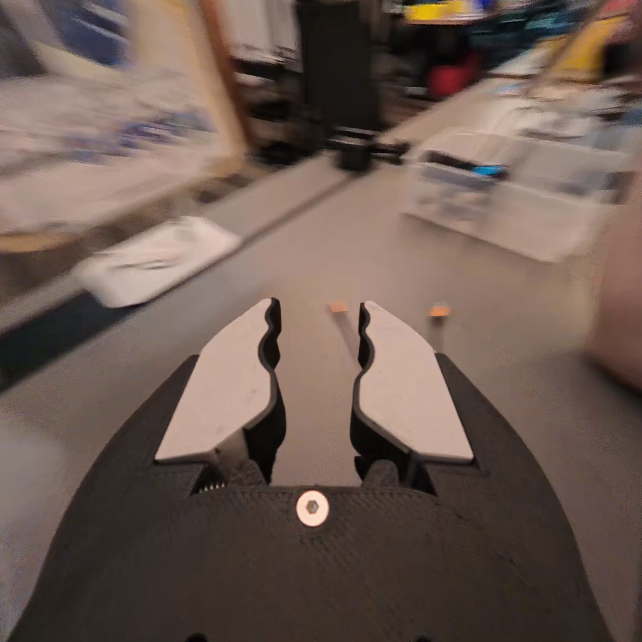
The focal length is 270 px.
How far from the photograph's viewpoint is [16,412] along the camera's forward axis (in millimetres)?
309

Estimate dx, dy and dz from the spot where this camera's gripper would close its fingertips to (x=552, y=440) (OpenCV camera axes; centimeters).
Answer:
(23.1, 12.8, 12.5)

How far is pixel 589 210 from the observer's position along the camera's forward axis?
0.36 m

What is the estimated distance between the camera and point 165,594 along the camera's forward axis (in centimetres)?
4.1

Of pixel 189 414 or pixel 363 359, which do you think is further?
pixel 363 359

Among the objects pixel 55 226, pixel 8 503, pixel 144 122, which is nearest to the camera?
pixel 8 503

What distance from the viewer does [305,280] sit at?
0.43 metres

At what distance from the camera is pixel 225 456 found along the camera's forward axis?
0.06 m

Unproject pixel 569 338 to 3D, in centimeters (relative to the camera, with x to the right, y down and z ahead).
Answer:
(31.8, 2.2, 34.4)

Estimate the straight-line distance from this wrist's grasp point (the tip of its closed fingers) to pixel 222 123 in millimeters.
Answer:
398

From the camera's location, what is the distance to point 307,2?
0.73 m

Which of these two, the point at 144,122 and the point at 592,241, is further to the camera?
the point at 592,241

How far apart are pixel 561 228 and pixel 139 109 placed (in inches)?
23.22

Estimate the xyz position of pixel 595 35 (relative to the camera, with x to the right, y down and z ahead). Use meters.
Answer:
(1.289, -1.339, 1.265)

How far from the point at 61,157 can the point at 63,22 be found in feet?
0.41

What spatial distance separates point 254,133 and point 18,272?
2.32 m

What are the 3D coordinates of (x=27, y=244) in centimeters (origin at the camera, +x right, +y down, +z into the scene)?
(-31.3, -8.2, 28.7)

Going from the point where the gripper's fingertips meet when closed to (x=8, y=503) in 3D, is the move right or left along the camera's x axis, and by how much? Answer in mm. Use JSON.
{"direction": "left", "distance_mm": 292}

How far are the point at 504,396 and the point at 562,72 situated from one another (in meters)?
1.95

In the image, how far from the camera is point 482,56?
3644 mm

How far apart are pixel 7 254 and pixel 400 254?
8.418 ft

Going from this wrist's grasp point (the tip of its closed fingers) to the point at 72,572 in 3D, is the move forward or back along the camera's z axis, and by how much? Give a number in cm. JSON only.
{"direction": "back", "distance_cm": 9.8}

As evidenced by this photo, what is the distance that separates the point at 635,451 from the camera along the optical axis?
0.851 feet

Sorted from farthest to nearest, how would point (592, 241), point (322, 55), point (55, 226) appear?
point (322, 55)
point (592, 241)
point (55, 226)

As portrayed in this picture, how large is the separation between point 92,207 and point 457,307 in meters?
0.48

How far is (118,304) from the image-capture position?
0.41 m
